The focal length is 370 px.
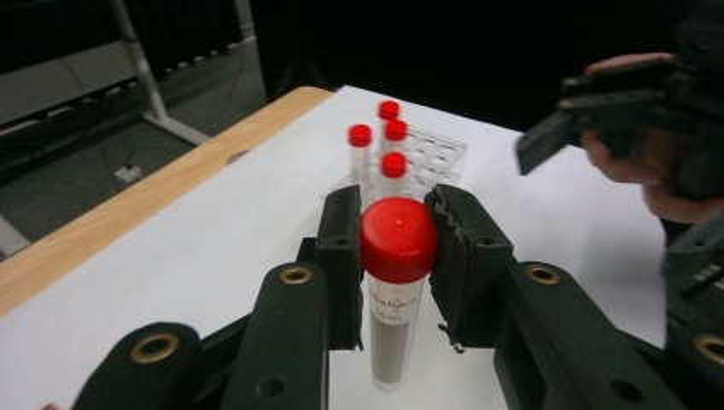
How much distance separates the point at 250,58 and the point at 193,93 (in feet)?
1.708

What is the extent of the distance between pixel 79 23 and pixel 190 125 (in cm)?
61.9

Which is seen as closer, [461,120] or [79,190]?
[461,120]

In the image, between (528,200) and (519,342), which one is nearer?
(519,342)

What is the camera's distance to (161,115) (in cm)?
169.2

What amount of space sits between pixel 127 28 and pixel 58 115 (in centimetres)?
73.2

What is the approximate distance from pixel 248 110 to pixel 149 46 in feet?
2.477

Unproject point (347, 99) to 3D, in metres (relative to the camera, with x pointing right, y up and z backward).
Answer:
(-0.025, 0.180, -0.630)

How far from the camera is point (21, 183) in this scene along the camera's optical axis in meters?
1.452

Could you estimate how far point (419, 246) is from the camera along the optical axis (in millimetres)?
83

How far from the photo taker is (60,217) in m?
1.301

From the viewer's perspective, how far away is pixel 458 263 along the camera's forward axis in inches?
3.01

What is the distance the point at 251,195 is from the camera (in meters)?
0.446

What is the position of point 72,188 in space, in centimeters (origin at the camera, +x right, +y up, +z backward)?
(-112.1, 6.6, -142.3)

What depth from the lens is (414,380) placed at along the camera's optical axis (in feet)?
0.937

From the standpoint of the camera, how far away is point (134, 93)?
79.41 inches

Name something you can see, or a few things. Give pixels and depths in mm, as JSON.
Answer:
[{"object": "held tube", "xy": [395, 289], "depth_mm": 89}]

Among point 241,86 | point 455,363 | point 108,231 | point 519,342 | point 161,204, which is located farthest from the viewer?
point 241,86
